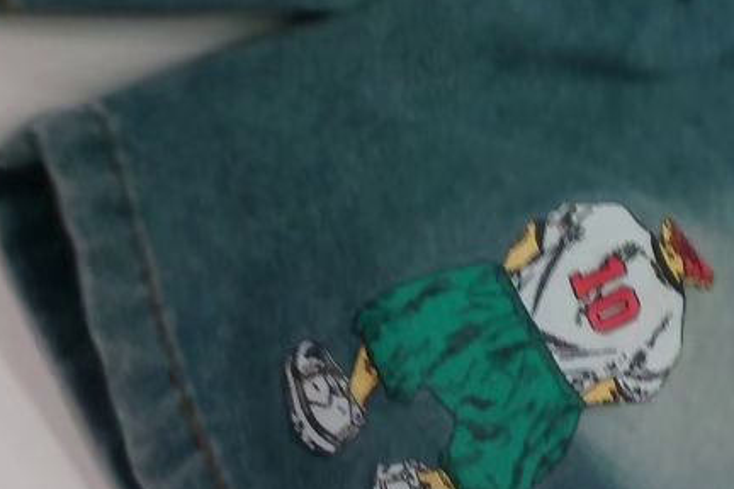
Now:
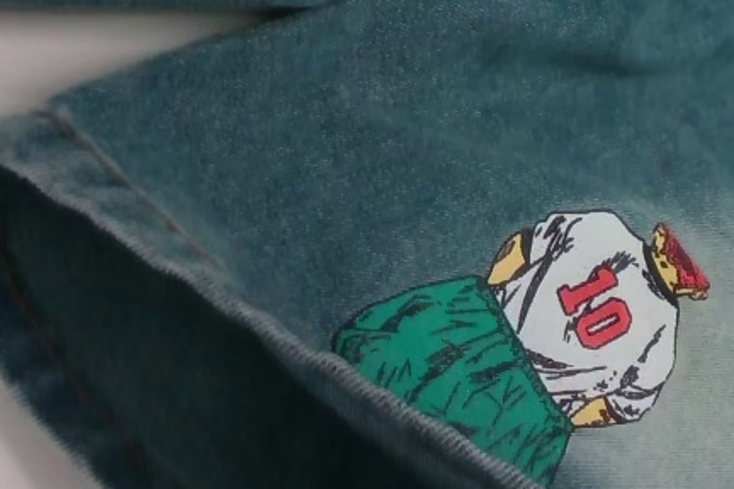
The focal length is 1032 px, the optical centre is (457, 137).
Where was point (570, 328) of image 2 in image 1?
[581, 313]
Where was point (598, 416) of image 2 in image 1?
[609, 396]
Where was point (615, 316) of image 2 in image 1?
[625, 303]
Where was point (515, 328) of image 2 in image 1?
[530, 311]
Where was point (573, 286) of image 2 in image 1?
[585, 273]
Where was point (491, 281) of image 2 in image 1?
[507, 266]
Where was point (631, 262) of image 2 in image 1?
[640, 252]
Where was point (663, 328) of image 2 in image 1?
[670, 316]
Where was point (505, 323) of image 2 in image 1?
[520, 306]
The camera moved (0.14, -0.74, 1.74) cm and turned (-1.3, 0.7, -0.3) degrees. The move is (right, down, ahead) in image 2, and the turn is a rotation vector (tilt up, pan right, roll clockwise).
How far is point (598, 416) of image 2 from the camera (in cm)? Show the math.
Match in image 1: (609, 396)
Lens distortion: small
With the camera's turn undone = (609, 396) rotated by (1.3, -0.7, 0.3) degrees = (594, 372)
Parallax in y = 372 - 416 = -44 px
Pixels from centre = 372 - 137 = 235 px
Depth = (focal length * move down - pixels from centre * move ahead) / parallax = (1032 * (-0.74) - 235 * 1.74) / (-44) = (-763.68 - 408.9) / (-44) = -1172.58 / (-44) = 26.6 cm
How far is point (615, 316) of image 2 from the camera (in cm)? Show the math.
Match in image 1: (625, 303)
Lens distortion: small
With the camera's turn undone = (625, 303) rotated by (1.3, -0.7, 0.3) degrees = (611, 280)
Parallax in y = 280 - 316 = -36 px
Pixels from centre = 280 - 137 = 143 px
Depth = (focal length * move down - pixels from centre * move ahead) / parallax = (1032 * (-0.74) - 143 * 1.74) / (-36) = (-763.68 - 248.82) / (-36) = -1012.5 / (-36) = 28.1 cm
